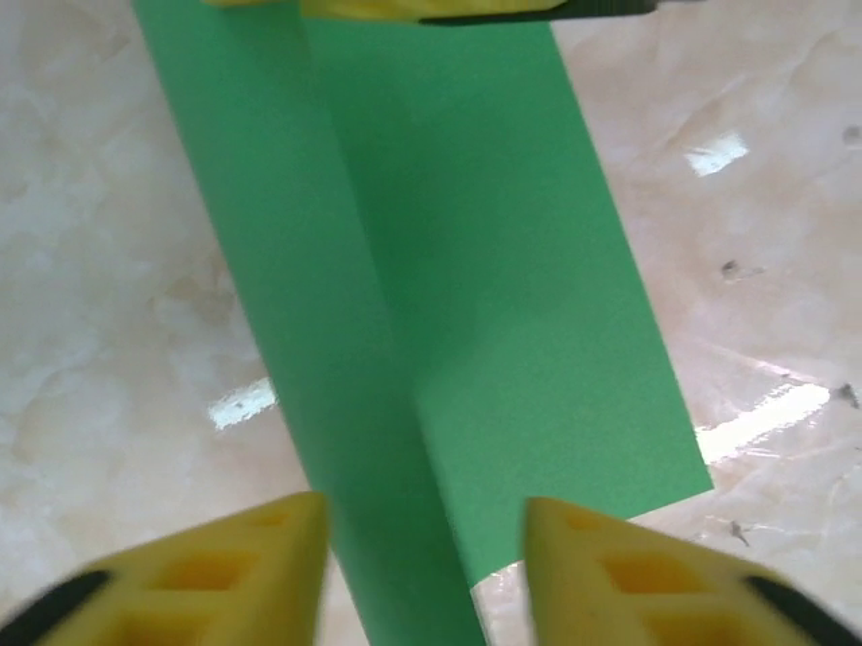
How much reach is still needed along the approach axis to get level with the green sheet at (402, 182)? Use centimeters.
8.7 cm
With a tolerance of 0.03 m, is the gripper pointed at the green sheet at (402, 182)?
nope
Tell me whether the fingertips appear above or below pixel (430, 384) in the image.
below
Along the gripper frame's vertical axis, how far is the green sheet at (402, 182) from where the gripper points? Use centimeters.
up by 4.2 cm
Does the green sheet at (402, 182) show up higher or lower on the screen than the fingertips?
higher
